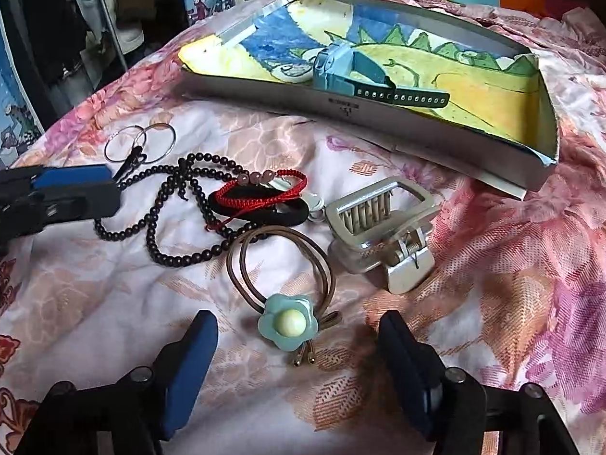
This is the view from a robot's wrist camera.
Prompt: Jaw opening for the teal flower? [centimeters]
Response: ~2.4 cm

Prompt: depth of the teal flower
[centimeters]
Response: ~11.2 cm

